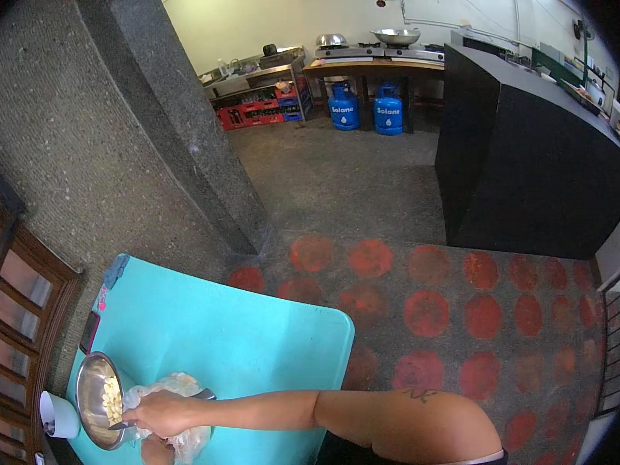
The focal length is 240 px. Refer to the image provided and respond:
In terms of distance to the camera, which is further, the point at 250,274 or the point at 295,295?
the point at 250,274

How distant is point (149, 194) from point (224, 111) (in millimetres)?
2526

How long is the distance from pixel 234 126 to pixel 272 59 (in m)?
1.154

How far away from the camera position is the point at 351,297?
1.180m

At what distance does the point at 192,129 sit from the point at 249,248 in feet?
2.534

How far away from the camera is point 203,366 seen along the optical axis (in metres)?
0.427

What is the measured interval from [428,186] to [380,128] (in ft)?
2.654

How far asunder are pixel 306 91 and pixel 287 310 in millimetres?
2762

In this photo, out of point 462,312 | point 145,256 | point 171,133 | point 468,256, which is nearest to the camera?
point 171,133

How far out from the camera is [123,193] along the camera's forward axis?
2.371 ft

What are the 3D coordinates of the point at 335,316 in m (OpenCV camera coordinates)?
(0.051, 0.164, 0.447)

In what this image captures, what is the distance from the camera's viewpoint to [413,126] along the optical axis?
197.7 centimetres

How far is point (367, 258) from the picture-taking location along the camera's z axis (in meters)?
1.298

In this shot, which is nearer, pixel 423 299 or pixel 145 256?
pixel 145 256

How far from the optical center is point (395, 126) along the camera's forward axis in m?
2.041

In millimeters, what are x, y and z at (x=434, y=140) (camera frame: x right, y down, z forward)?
(1122, -826, 1803)

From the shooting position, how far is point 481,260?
1.143m

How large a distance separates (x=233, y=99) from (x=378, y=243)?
263.9cm

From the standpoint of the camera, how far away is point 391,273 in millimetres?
1231

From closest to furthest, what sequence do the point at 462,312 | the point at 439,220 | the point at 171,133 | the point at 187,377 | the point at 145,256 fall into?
the point at 187,377
the point at 171,133
the point at 145,256
the point at 462,312
the point at 439,220

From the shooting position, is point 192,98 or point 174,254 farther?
point 174,254

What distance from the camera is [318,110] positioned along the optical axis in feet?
8.251

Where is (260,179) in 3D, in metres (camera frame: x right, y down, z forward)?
(-0.462, -0.497, 2.156)
